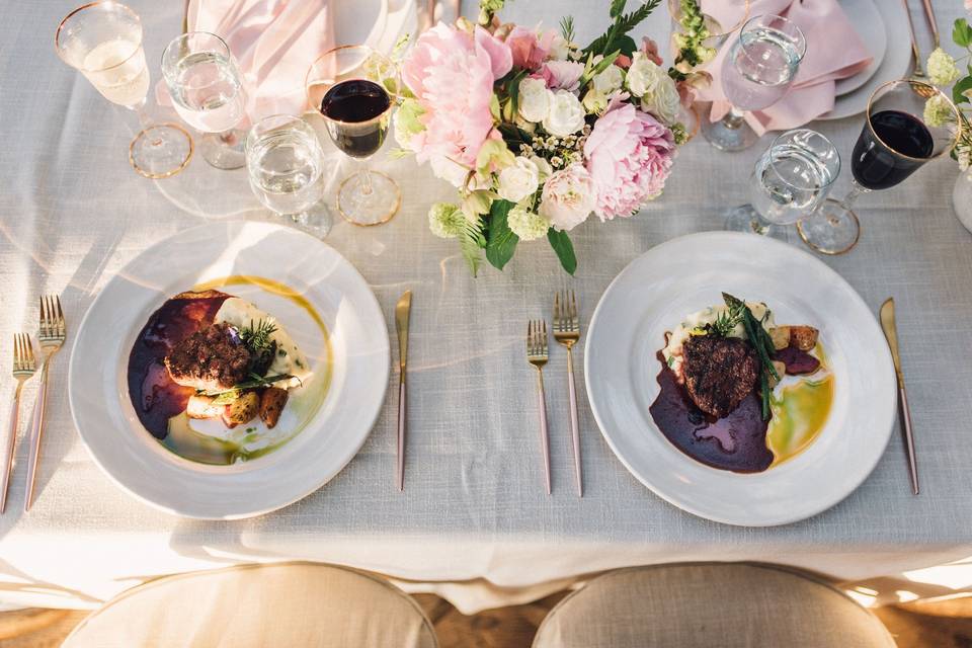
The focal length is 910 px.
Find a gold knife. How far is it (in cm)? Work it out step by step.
Position in the image: (401, 374)
Edge pixels: (401, 489), (405, 291)
Size in the image = √((405 - 401)² + (489 - 291)²) = 198 px
Actual size ≈ 19.2 cm
Distance = focal length · actual size / size in the image = 910 · 19.2 / 198 = 88.2 cm
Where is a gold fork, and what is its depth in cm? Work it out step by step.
Position in the image: (48, 351)
Edge pixels: (27, 509), (56, 295)
Size in the image = √((56 - 27)² + (509 - 295)²) = 216 px
Actual size ≈ 20.4 cm
Distance = focal length · actual size / size in the image = 910 · 20.4 / 216 = 85.9 cm
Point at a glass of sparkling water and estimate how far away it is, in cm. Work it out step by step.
Position in the image: (208, 94)
Edge pixels: (186, 33), (234, 168)
Size in the image = √((234 - 186)² + (168 - 33)²) = 143 px
Actual size ≈ 14.2 cm
Distance = focal length · actual size / size in the image = 910 · 14.2 / 143 = 90.4 cm
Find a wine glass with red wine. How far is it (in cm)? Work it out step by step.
Position in the image: (358, 125)
Edge pixels: (346, 46), (373, 224)
Size in the image = √((373 - 346)² + (224 - 46)²) = 180 px
Actual size ≈ 16.8 cm
Distance = focal length · actual size / size in the image = 910 · 16.8 / 180 = 84.9 cm
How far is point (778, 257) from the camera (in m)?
0.879
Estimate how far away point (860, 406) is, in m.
0.821
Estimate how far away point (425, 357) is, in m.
0.869
